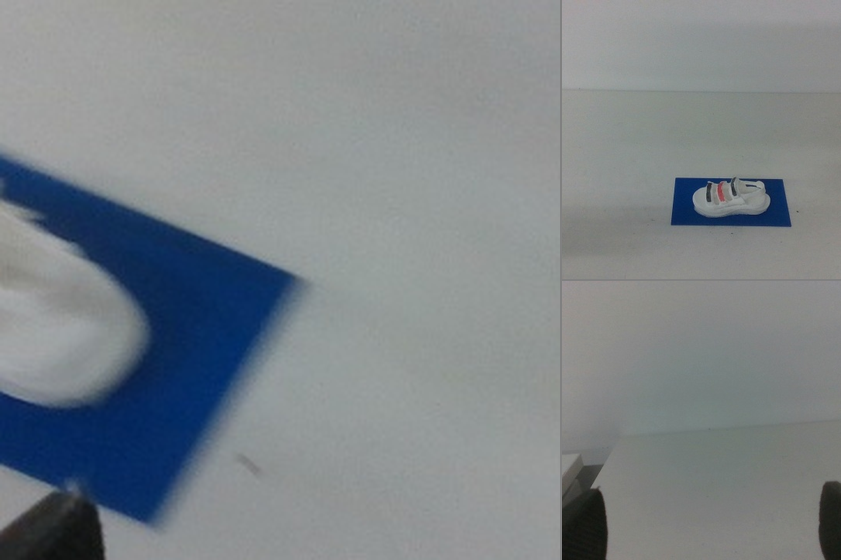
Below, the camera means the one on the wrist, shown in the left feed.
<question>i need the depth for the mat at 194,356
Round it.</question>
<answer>It's 35 cm away.</answer>
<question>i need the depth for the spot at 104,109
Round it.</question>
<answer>It's 41 cm away.</answer>
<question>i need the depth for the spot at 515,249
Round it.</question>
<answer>It's 38 cm away.</answer>
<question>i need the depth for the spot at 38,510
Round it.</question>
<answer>It's 11 cm away.</answer>
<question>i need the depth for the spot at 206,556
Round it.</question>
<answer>It's 31 cm away.</answer>
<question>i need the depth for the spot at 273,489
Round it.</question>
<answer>It's 33 cm away.</answer>
